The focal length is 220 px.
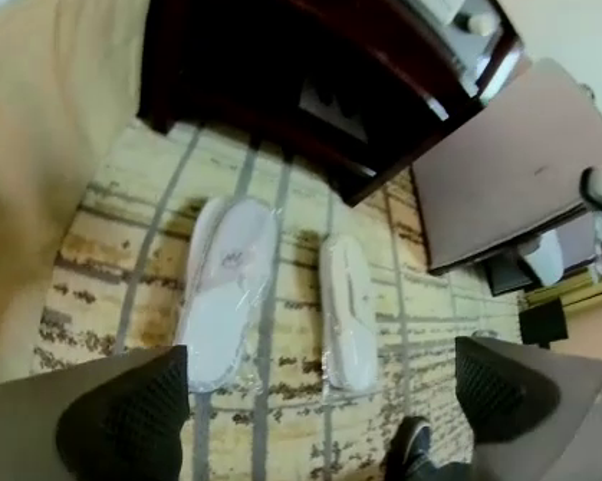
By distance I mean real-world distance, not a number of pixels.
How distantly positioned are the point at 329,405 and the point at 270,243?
0.306 meters

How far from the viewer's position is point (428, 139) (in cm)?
34.2

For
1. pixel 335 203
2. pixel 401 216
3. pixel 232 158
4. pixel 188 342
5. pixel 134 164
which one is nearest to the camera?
pixel 188 342

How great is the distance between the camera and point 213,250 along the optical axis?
11.22 inches

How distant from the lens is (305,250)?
43.7cm

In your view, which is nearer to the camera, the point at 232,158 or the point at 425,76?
the point at 425,76

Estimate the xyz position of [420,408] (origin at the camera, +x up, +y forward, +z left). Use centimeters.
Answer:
(-41.8, 41.0, -28.3)

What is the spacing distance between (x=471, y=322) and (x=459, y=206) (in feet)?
1.540

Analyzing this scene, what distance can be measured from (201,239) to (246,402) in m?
0.251

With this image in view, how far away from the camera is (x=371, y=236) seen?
0.551 meters

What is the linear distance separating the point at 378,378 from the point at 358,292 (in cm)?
20.5

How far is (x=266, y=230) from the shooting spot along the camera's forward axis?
346 millimetres

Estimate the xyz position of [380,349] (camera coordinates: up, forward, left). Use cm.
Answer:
(-24.1, 42.8, -16.9)

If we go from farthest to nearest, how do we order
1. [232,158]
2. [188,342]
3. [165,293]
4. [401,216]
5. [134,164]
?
[401,216] → [232,158] → [134,164] → [165,293] → [188,342]

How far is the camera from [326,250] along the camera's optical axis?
39.6cm

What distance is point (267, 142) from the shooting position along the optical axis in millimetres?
496

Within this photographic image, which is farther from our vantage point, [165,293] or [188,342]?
[165,293]

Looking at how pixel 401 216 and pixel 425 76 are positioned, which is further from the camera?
pixel 401 216

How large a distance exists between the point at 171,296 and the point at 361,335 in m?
0.317

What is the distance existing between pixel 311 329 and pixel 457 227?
532mm

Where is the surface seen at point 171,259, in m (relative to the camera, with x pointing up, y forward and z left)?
(-0.029, 0.317, 0.202)

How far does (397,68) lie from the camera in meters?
0.248

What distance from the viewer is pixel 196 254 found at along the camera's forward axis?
0.278m
